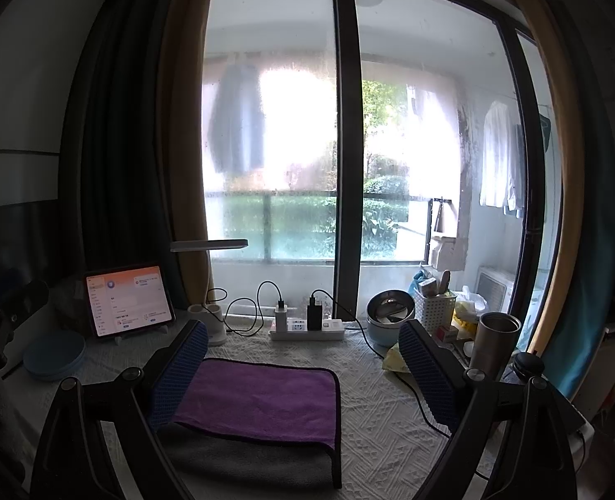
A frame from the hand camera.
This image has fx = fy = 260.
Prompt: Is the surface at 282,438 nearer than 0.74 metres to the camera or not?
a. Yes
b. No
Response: a. Yes

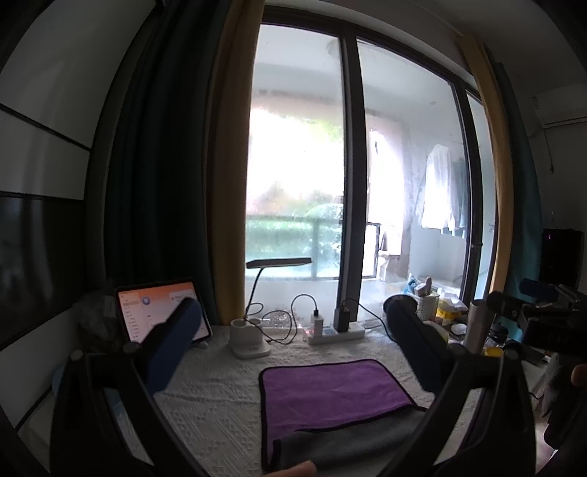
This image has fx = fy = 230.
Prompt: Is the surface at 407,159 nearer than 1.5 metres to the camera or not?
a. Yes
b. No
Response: a. Yes

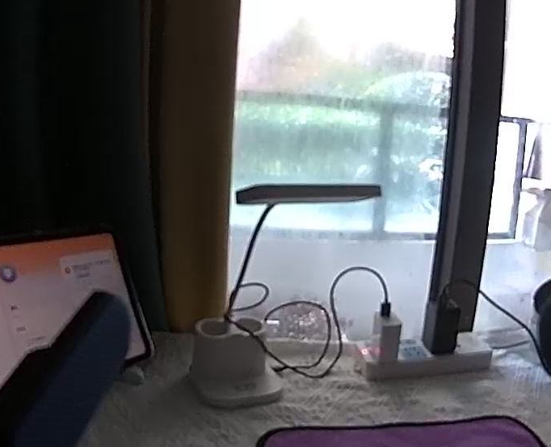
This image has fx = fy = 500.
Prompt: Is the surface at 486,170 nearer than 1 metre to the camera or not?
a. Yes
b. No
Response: a. Yes

